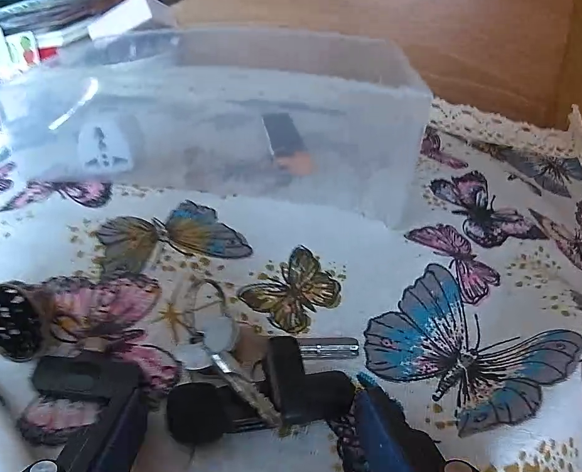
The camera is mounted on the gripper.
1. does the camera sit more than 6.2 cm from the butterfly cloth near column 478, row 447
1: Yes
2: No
1
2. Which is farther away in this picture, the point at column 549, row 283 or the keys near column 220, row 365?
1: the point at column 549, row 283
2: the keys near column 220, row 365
1
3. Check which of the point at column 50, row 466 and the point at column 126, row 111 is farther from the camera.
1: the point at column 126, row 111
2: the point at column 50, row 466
1
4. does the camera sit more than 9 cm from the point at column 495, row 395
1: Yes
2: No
1
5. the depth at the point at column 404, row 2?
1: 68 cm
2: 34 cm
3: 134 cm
2
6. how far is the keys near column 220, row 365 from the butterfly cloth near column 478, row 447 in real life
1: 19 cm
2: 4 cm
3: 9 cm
3
